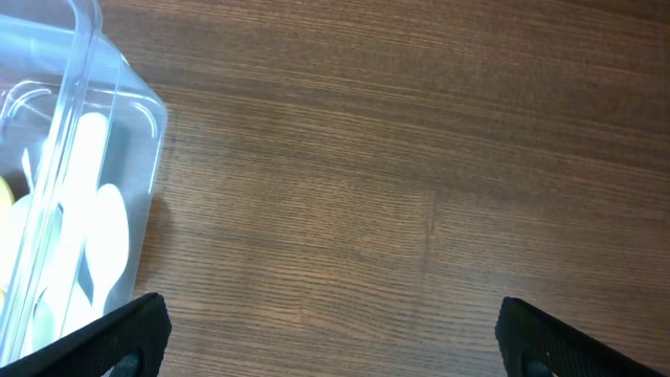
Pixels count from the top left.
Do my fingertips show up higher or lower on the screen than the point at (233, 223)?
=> lower
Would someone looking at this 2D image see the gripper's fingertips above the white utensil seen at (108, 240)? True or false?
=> false
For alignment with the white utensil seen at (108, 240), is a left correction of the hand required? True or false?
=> true
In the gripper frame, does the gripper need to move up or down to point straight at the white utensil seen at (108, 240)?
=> down
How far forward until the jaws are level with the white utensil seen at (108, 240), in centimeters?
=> 9.5
